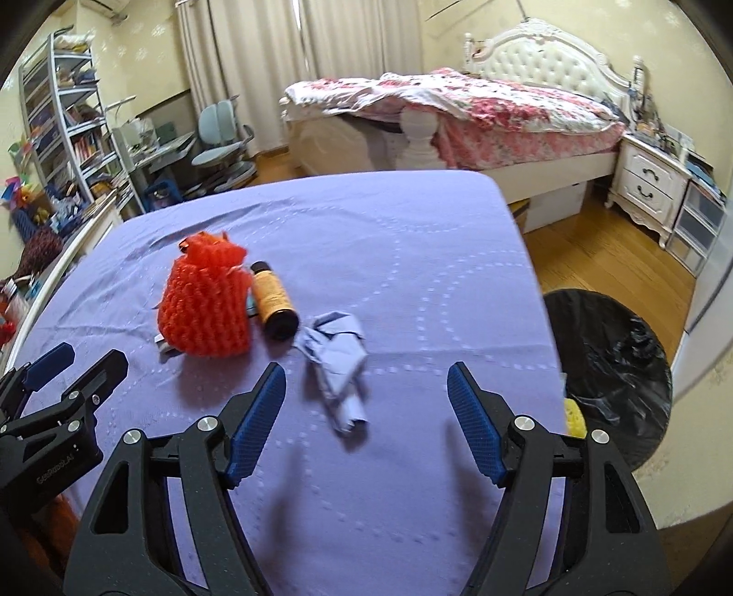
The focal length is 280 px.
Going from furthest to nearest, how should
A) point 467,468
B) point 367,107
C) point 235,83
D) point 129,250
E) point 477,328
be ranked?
point 235,83, point 367,107, point 129,250, point 477,328, point 467,468

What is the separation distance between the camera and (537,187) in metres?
0.956

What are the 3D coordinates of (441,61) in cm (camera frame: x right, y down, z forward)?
(87.3, -276.5, 240.0)

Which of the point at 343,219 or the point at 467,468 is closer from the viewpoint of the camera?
the point at 467,468

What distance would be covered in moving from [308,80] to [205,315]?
2.997 meters

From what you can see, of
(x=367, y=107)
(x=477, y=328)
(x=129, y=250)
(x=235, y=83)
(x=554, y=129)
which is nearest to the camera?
(x=477, y=328)

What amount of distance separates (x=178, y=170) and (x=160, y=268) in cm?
266.0

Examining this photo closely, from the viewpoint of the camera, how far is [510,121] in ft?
2.170

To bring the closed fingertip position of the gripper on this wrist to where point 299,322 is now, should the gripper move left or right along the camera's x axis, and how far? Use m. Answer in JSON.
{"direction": "left", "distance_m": 0.044}

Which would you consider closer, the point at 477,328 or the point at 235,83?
the point at 477,328

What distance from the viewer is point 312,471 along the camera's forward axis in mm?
116

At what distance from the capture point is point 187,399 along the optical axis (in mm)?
150

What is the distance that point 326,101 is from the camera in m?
0.938

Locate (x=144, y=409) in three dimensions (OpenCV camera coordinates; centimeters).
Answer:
(-16.2, 8.2, 14.4)

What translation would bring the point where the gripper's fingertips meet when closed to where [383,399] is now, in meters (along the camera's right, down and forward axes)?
(0.007, 0.017, 0.010)

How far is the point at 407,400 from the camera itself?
5.35 inches

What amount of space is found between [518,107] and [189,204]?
0.950 metres

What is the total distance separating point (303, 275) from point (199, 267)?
0.094 m

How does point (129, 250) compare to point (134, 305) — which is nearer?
point (134, 305)

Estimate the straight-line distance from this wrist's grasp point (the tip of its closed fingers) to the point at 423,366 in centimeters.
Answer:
3.5

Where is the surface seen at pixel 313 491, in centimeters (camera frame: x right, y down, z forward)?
(-2.6, 9.2, 10.8)

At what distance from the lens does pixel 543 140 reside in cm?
78.1

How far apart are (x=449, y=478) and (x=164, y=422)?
17.5cm

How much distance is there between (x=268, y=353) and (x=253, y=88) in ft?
9.535

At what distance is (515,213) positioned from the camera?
955mm

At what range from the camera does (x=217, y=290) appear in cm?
13.9

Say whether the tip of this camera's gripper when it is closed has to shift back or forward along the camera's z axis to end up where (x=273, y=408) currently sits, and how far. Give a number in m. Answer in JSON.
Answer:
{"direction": "back", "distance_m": 0.028}
